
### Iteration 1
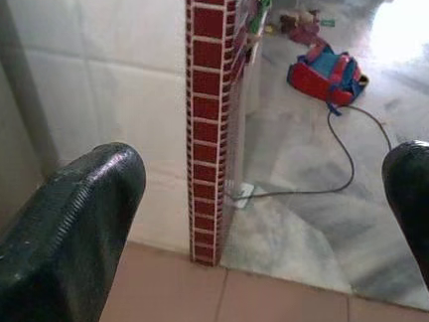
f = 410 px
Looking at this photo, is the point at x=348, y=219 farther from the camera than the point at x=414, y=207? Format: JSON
{"answer": true}
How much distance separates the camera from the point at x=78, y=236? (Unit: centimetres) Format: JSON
{"answer_cm": 6.9}
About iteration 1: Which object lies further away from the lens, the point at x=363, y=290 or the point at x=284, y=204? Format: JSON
{"answer": "point at x=284, y=204"}
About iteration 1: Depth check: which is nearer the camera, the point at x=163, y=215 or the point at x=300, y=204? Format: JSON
{"answer": "point at x=163, y=215"}

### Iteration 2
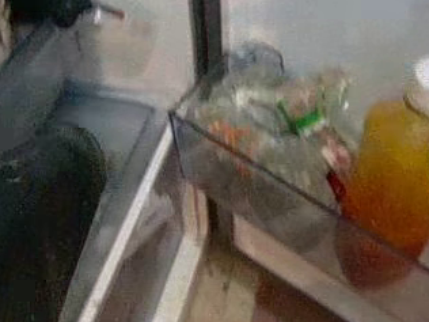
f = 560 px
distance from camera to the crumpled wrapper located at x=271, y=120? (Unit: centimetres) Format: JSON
{"answer_cm": 43.2}
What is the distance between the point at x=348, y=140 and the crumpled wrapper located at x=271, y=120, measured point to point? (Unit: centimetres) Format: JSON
{"answer_cm": 6.2}

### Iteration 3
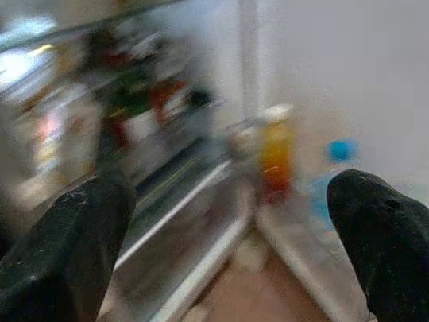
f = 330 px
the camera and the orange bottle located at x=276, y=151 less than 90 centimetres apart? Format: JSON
{"answer": true}
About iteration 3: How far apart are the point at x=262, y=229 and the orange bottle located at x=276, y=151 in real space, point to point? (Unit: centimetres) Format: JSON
{"answer_cm": 54.3}
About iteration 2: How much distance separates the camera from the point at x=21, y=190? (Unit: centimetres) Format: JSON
{"answer_cm": 7.3}
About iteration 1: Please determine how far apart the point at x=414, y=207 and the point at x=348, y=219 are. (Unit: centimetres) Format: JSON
{"answer_cm": 104.0}
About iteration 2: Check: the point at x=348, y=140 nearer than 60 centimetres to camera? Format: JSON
{"answer": true}
